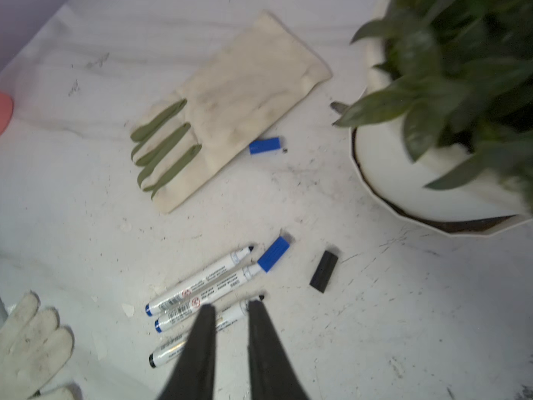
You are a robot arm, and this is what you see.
The horizontal and vertical correction to target the cream glove at (262,74) is 4.5 centimetres right and 4.4 centimetres up.
I need to move sideways to line up with the blue cap at (275,251), and the move is 4.7 centimetres right.
For the fingertips to be even with the cream glove at (262,74), the arm must advance 26.5 centimetres.
In the photo, the blue-capped white plastic marker pen at (245,275) is found to the right of the gripper.
The approach depth from the fingertips to the blue cap at (275,251) is about 12.4 centimetres.
